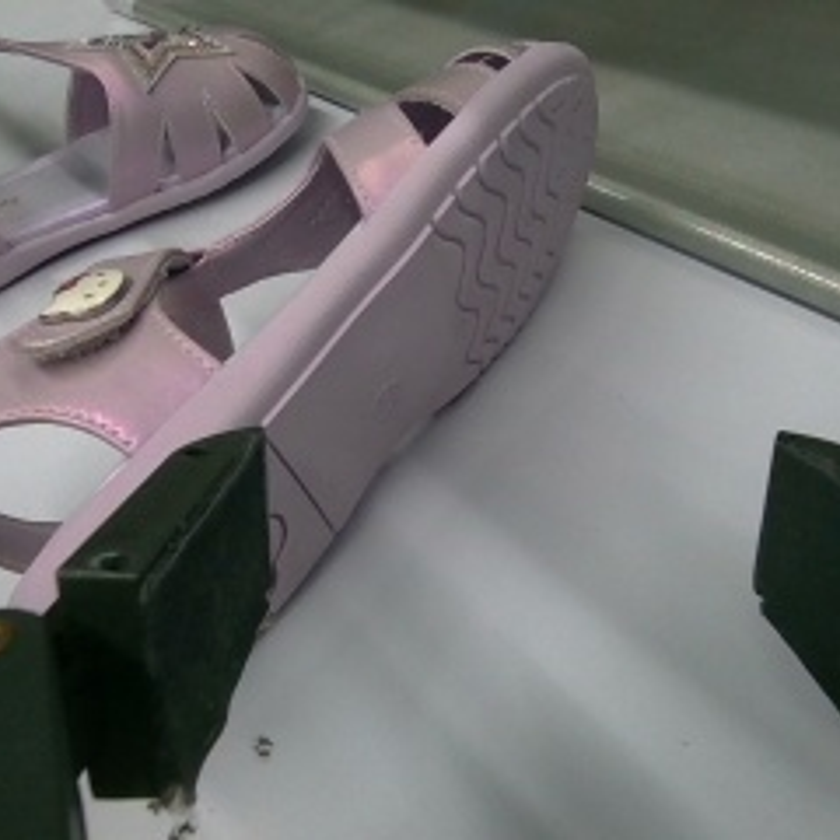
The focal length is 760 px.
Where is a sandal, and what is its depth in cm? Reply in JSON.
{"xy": [421, 218], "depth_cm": 14.1}
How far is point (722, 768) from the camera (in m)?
0.128
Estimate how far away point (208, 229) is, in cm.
25.9
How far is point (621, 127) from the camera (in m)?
0.254
